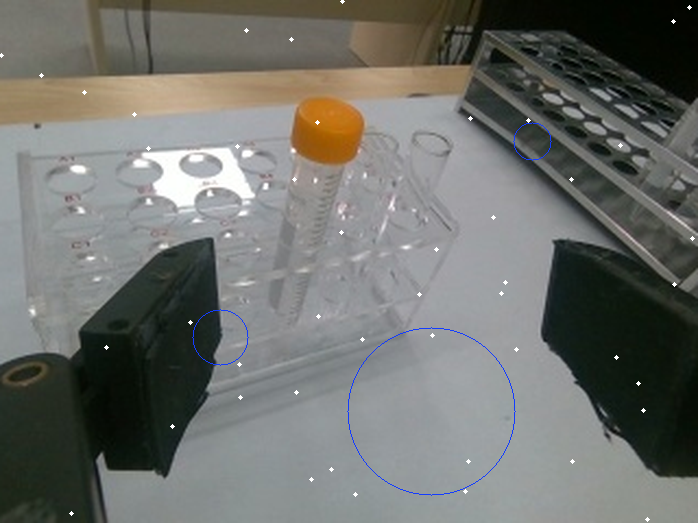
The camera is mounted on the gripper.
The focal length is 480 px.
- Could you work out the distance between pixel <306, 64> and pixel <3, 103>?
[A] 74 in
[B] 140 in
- [A] 74 in
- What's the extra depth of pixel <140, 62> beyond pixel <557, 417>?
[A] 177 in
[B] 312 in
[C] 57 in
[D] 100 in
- [C] 57 in
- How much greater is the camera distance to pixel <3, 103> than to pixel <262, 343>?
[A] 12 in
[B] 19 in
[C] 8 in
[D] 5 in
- [D] 5 in
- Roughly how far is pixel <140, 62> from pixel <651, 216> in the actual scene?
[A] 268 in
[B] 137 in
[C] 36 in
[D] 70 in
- [D] 70 in
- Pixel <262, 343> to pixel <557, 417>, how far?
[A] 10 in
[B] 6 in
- [B] 6 in
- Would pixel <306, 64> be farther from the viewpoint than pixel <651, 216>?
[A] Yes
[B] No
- [A] Yes
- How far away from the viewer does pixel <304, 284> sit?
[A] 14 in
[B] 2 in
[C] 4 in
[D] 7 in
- [D] 7 in
